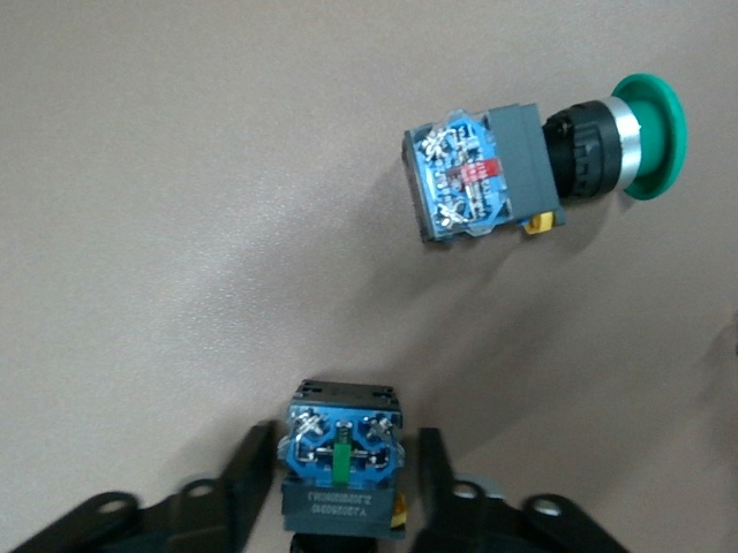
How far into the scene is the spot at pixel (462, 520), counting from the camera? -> Approx. 0.102 m
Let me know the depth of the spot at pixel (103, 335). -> Approx. 0.153 m
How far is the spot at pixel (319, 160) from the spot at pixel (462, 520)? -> Approx. 0.117 m
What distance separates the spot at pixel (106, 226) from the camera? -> Approx. 0.152 m
